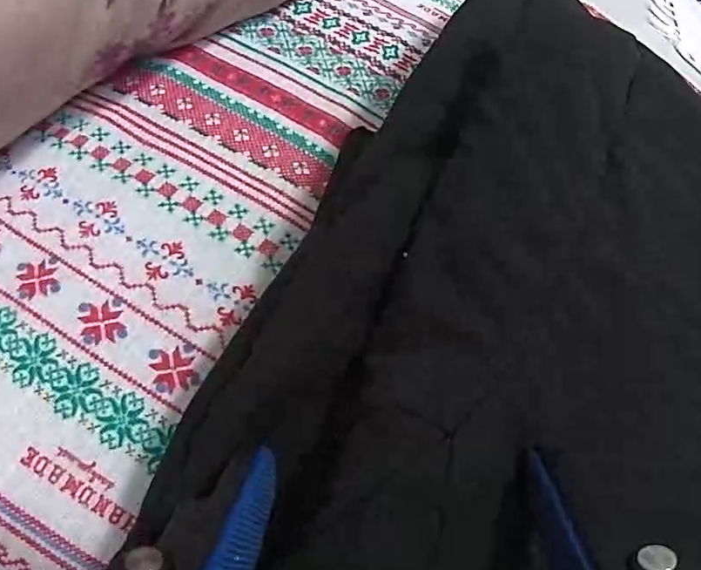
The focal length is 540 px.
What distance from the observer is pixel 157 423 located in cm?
14.5

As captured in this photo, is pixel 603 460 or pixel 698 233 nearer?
pixel 603 460

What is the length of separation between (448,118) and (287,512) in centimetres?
12.5

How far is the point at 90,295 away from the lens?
155 millimetres

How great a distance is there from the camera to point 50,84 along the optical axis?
0.146 metres

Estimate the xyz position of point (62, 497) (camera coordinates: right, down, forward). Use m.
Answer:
(-0.082, 0.057, 0.125)

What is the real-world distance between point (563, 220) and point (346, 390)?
80 millimetres

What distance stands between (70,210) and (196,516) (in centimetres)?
12.6

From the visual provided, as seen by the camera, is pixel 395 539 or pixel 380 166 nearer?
pixel 395 539

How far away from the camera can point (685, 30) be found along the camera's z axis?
46.9 centimetres

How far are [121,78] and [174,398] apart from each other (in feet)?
0.458

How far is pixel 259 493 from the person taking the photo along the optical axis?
98 millimetres

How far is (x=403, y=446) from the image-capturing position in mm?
115

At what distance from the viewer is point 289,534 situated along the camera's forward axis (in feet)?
0.360

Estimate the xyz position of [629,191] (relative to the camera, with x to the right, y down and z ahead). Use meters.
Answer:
(0.091, -0.033, 0.158)

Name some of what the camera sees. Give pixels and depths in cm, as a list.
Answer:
- black jacket [589, 298]: 14.0 cm

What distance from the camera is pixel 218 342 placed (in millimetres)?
164

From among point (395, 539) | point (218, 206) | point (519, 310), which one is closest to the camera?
point (395, 539)
